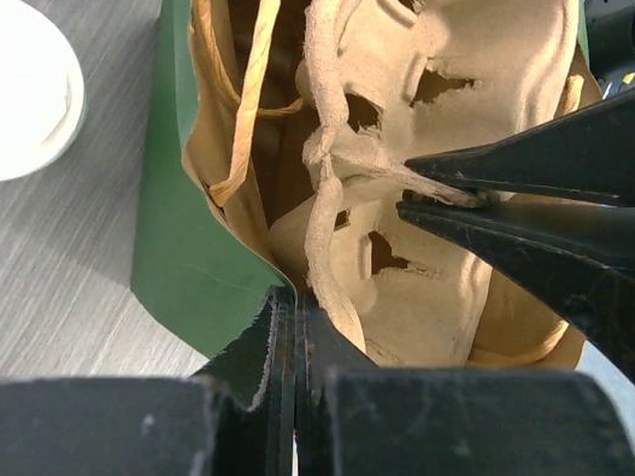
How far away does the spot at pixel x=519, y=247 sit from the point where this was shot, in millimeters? Close to 114 millimeters.
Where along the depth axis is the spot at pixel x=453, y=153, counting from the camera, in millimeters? Maybe 134 millimeters.
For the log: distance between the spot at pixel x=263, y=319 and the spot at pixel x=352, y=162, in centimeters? approx 5.2 centimeters
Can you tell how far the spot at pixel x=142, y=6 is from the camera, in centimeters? About 34.3 centimeters.
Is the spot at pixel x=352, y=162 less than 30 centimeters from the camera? Yes
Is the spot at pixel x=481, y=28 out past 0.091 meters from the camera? Yes
